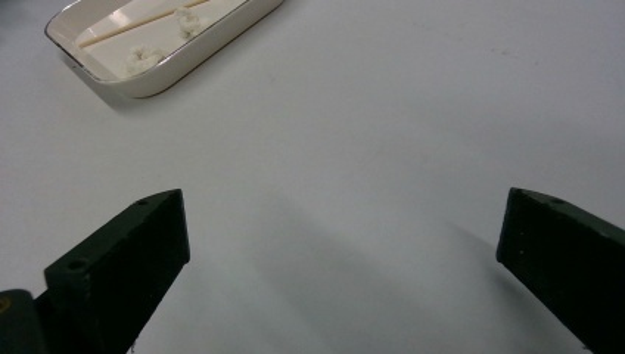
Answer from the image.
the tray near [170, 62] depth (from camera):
180 millimeters
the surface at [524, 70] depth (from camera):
144 millimeters
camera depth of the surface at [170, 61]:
179 millimeters
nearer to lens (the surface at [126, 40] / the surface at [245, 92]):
the surface at [245, 92]
